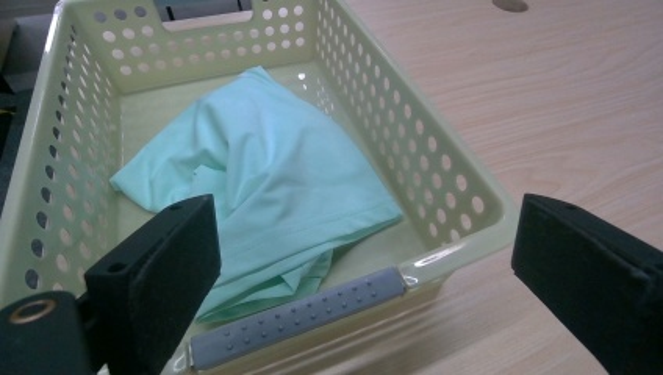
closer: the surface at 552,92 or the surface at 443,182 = The surface at 443,182.
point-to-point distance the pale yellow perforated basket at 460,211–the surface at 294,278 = 9.8 centimeters.
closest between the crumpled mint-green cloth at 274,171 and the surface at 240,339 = The surface at 240,339.
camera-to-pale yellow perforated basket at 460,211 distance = 18.4 centimeters.
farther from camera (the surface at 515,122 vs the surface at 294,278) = The surface at 515,122.
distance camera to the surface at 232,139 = 22.1 centimeters.
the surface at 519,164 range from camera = 28.4 centimeters.
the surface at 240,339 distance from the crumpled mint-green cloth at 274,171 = 11.1 centimeters.
